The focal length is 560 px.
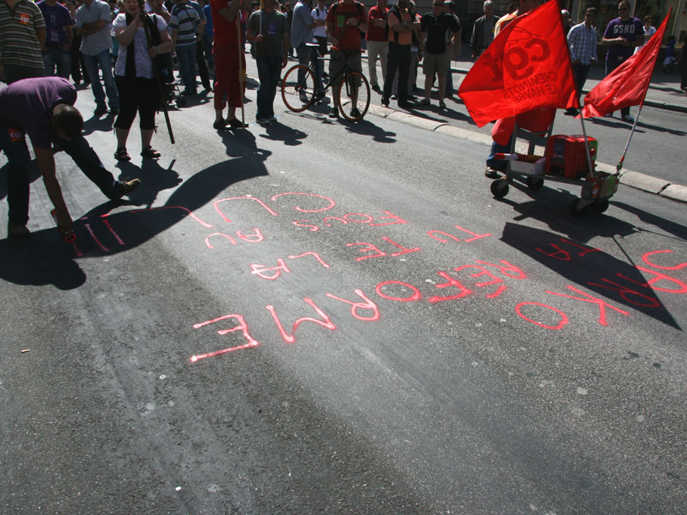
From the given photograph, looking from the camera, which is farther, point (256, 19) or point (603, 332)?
point (256, 19)

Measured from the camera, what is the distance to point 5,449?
2690mm

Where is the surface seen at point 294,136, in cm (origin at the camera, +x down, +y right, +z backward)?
(-190, -77, -884)

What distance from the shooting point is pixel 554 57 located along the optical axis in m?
5.23

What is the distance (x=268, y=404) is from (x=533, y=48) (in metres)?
4.25

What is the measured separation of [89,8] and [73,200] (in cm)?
544

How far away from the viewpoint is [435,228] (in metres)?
5.39

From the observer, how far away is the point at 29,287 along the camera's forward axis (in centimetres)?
421

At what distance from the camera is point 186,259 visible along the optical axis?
15.4 feet

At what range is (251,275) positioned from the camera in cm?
440

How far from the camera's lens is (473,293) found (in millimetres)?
4194

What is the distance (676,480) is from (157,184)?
18.6 ft

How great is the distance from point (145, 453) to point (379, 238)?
296cm

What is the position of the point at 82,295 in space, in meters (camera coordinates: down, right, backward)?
(0.28, -1.90, -4.10)

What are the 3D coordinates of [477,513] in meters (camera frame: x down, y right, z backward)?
(1.09, 0.57, -2.39)

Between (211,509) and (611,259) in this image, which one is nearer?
(211,509)

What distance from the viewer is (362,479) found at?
2.56m

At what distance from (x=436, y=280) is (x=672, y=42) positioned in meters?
19.2

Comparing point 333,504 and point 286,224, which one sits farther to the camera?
point 286,224

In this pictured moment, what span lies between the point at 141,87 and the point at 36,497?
18.9 feet

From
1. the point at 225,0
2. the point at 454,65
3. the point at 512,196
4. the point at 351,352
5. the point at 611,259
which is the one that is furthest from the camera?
the point at 454,65

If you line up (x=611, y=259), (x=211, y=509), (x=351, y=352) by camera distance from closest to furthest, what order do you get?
(x=211, y=509) → (x=351, y=352) → (x=611, y=259)

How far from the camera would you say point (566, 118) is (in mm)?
10885
